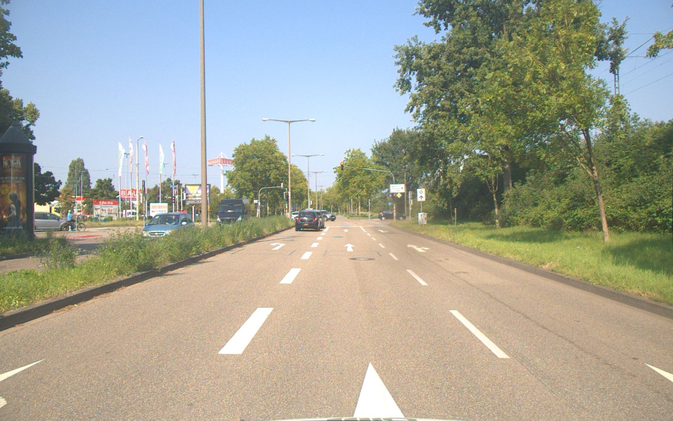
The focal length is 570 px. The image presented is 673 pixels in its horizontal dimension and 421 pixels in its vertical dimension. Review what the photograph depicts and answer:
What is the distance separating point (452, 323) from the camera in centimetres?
778

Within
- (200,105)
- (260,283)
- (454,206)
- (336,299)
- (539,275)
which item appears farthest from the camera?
(454,206)

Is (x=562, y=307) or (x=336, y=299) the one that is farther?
(x=336, y=299)

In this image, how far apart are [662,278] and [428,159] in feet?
112

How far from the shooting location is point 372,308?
894 centimetres

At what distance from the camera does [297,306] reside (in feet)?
29.6

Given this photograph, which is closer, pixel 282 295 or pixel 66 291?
pixel 66 291

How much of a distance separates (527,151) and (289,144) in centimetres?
3869

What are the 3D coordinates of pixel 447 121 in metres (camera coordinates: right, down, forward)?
(7.38, -5.69, 39.56)

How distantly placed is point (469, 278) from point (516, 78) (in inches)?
329

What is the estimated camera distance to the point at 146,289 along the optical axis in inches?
425

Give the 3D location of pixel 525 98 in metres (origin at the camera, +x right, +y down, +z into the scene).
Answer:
(5.79, -3.28, 17.85)

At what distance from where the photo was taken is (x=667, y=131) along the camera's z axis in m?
26.2

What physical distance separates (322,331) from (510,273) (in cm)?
818

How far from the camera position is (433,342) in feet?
21.7

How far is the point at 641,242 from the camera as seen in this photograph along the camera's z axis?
57.3 ft

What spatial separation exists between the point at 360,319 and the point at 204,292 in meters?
3.69

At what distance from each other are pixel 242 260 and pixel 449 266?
6.15m

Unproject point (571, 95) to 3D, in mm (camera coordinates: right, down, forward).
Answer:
(7013, -3240, 17270)

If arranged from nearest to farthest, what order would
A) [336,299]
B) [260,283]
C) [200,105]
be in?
[336,299], [260,283], [200,105]

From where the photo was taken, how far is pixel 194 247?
16165 mm

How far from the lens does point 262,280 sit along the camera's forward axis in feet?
40.1

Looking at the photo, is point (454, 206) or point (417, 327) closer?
point (417, 327)
